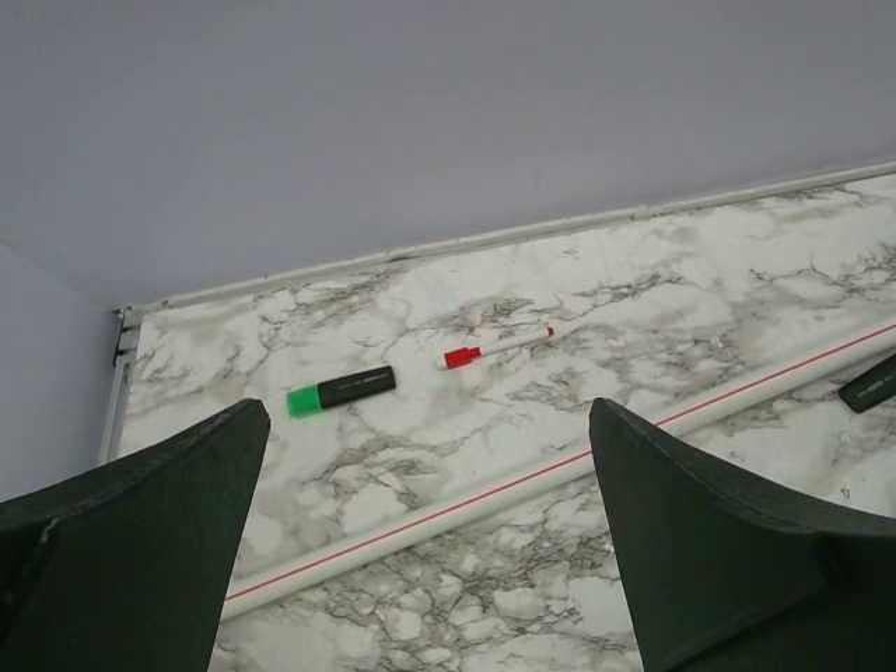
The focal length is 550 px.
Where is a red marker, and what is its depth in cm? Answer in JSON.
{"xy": [465, 356], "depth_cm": 51.7}
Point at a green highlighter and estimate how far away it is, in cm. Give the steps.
Pixel: (325, 395)
Edges: (287, 406), (393, 375)
Apparent size = sqrt((393 - 287)^2 + (406 - 375)^2) = 110 px
Physical size: about 10.5 cm
Depth = focal length * physical size / apparent size = 550 * 10.5 / 110 = 52.5 cm
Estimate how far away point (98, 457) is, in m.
0.57
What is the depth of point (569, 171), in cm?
51.8
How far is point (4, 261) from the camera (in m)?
0.53
